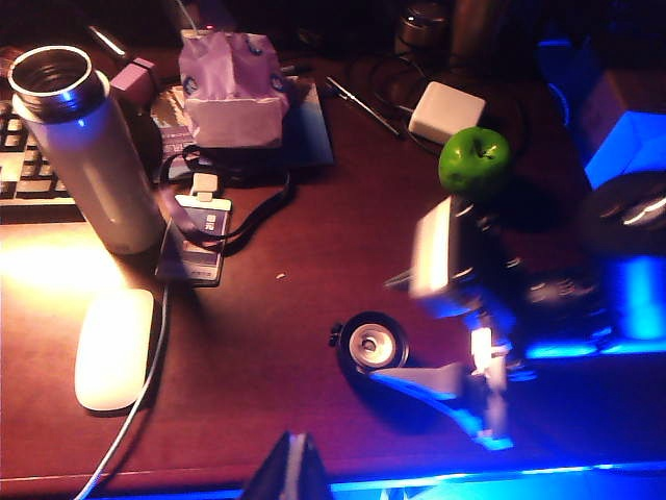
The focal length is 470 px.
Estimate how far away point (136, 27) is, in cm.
66.0
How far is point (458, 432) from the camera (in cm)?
41.5
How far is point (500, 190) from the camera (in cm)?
52.3
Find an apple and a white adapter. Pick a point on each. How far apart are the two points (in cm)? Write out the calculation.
Apple: at (475, 158), depth ~ 50.1 cm
White adapter: at (447, 109), depth ~ 59.4 cm
Difference in the image plane ~ 8.0 cm
Depth difference = 59.4 - 50.1 = 9.3 cm
Distance = sqrt(difference in the image plane**2 + depth difference**2) = sqrt(8.0**2 + 9.3**2) = 12.3 cm
